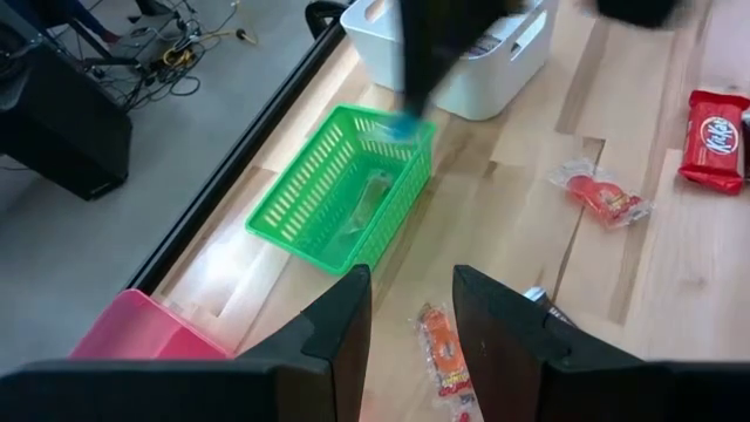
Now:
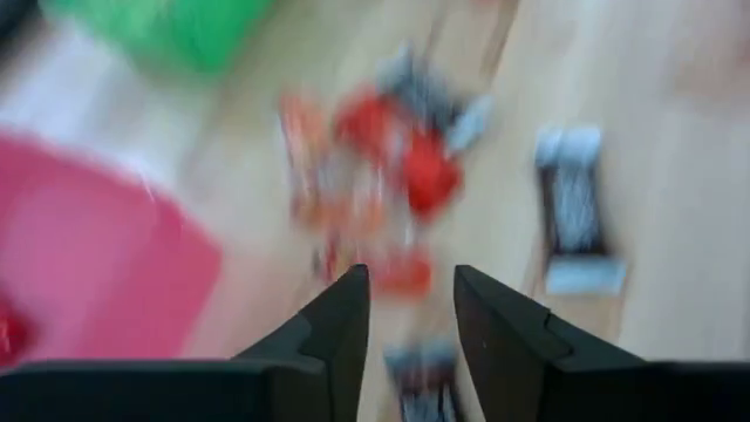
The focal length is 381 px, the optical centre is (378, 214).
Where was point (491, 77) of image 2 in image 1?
[626, 321]
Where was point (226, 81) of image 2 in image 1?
[378, 284]
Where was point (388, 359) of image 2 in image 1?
out of view
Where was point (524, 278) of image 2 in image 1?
out of view
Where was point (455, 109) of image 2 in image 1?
hidden
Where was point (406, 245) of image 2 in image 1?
out of view
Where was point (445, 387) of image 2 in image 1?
out of view
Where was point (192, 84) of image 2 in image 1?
hidden
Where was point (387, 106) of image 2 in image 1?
hidden
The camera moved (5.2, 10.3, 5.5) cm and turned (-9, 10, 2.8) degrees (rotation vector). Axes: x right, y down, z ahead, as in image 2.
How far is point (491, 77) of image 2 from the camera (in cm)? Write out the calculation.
In image 1: (626, 321)
Lens distortion: small
Corrected for the turn = (626, 321) rotated by (9, -10, -2.8) degrees = (538, 243)
Parallax in y = 243 - 77 = 166 px
Pixels from centre = 243 - 214 = 29 px
Depth = (focal length * move down - pixels from centre * move ahead) / parallax = (381 * 10.3 - 29 * 5.5) / 166 = (3924.3 - 159.5) / 166 = 3764.8 / 166 = 22.7 cm
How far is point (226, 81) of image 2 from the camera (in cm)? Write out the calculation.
In image 1: (378, 284)
Lens distortion: small
Corrected for the turn = (378, 284) rotated by (9, -10, -2.8) degrees = (313, 225)
Parallax in y = 225 - 81 = 144 px
Pixels from centre = 225 - 214 = 11 px
Depth = (focal length * move down - pixels from centre * move ahead) / parallax = (381 * 10.3 - 11 * 5.5) / 144 = (3924.3 - 60.5) / 144 = 3863.8 / 144 = 26.8 cm
